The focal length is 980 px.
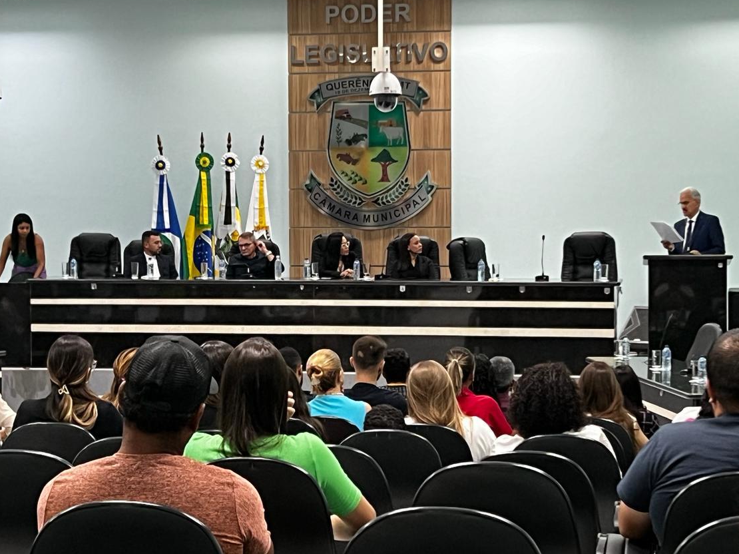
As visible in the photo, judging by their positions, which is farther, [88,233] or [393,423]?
[88,233]

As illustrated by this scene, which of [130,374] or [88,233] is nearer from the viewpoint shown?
[130,374]

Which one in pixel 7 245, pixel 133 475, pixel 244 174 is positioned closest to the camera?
pixel 133 475

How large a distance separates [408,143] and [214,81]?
2.40 metres

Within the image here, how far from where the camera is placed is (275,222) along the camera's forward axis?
11493 mm

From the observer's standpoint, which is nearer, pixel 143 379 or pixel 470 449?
pixel 143 379

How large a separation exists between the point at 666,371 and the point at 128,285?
184 inches

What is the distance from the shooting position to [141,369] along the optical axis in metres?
1.92

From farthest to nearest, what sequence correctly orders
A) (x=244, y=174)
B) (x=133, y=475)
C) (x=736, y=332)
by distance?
1. (x=244, y=174)
2. (x=736, y=332)
3. (x=133, y=475)

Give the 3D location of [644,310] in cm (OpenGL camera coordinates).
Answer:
(284, -35, -1015)

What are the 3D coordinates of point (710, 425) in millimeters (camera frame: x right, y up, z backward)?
(870, -380, -2509)

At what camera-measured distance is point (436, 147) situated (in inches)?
444

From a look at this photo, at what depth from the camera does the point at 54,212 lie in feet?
38.7

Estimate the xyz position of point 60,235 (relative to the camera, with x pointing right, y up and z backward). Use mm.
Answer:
(-3700, 499, -11800)

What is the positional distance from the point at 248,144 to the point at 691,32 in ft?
16.8

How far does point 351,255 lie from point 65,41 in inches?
194

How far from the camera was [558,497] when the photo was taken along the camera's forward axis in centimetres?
225

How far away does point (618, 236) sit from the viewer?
1098 centimetres

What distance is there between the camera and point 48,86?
38.5 ft

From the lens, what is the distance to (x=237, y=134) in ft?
37.8

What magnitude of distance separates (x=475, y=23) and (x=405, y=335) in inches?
174

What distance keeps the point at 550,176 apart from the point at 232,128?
372 cm

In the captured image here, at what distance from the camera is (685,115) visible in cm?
1083
